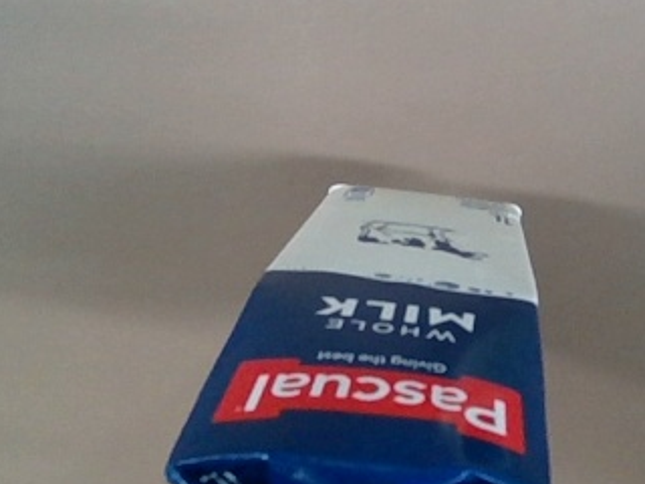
depth reading for the milk @ (377, 404):
137mm.
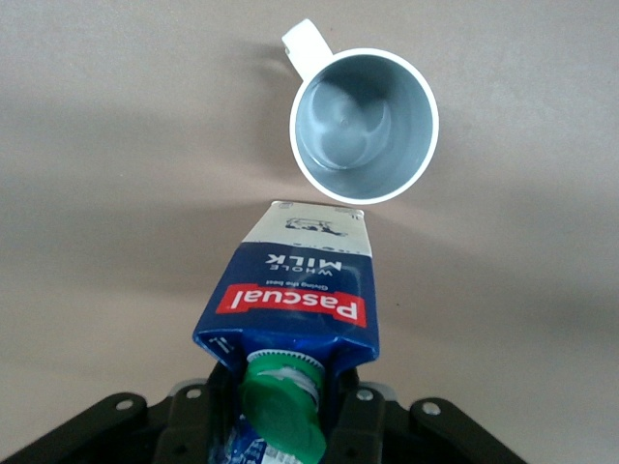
depth reading for pixel (72, 370):
356mm.
